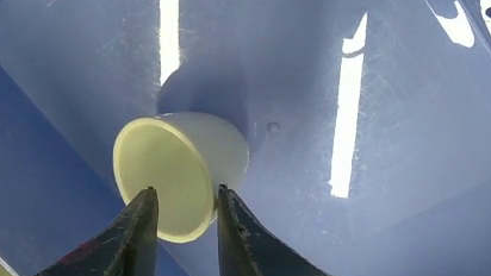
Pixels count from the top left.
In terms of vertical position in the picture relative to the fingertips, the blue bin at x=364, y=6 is further up.
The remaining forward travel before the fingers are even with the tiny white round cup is 2.6 centimetres.
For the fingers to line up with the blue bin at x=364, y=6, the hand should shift 6.1 centimetres to the right.
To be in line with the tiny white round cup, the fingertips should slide 1.2 centimetres to the left.
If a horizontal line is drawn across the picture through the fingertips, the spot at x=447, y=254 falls below it.
